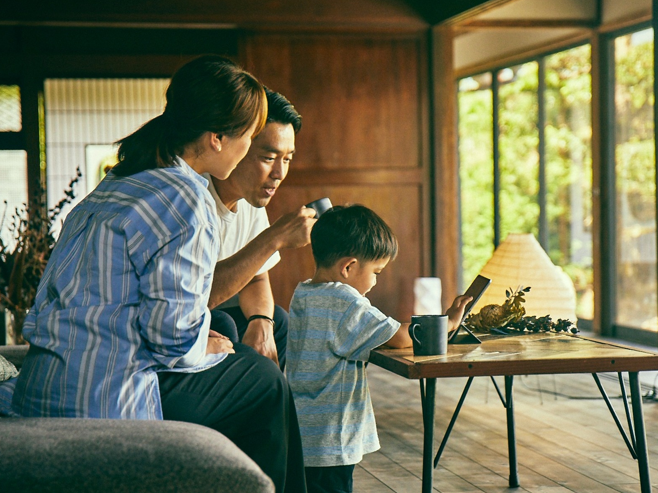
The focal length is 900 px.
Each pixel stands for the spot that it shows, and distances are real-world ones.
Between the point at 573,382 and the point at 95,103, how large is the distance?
14.7 ft

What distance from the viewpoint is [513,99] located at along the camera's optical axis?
7354 millimetres

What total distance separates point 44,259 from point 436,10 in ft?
12.5

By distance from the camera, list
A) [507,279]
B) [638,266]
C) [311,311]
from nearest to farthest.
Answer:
[311,311], [507,279], [638,266]

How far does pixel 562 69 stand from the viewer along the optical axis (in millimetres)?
6632

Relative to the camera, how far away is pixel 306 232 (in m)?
2.14

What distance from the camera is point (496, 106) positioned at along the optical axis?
7647mm

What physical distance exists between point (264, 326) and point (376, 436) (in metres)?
0.43

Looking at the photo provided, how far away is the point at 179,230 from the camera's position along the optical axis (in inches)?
56.5

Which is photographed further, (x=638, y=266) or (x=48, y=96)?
(x=48, y=96)

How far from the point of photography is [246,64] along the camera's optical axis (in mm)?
5917

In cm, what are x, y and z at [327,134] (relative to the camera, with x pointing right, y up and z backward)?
(-1, 75, -603)

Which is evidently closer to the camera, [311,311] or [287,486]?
[287,486]

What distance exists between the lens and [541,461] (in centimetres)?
297

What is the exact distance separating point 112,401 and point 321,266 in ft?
2.95

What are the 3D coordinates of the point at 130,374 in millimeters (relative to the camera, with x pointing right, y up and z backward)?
(-311, -200, -1427)

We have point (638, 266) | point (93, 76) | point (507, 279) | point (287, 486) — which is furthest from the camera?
point (93, 76)

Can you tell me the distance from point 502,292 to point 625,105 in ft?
10.0

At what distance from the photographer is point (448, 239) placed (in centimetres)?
607

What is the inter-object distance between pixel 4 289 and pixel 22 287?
261 millimetres

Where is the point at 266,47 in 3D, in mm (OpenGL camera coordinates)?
(-409, 1309, -5939)

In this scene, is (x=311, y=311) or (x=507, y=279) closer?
(x=311, y=311)

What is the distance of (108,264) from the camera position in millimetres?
1422
